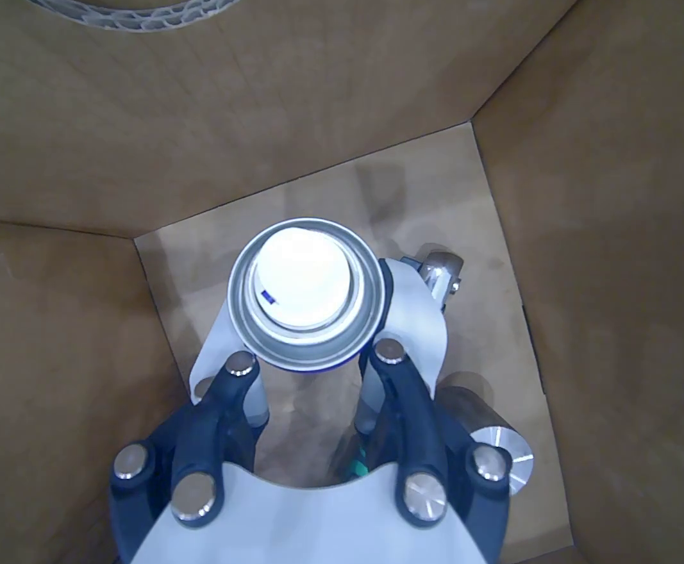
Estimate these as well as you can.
the upright spray can at x=306, y=296/the surface at x=460, y=238 closer to camera ... the upright spray can at x=306, y=296
the upright spray can at x=306, y=296 to the surface at x=28, y=505 dist ... 12.0 centimeters
depth reading for the surface at x=534, y=345 ... 19.3 centimeters
nearest to cam (the surface at x=28, y=505|the surface at x=309, y=207) ... the surface at x=28, y=505
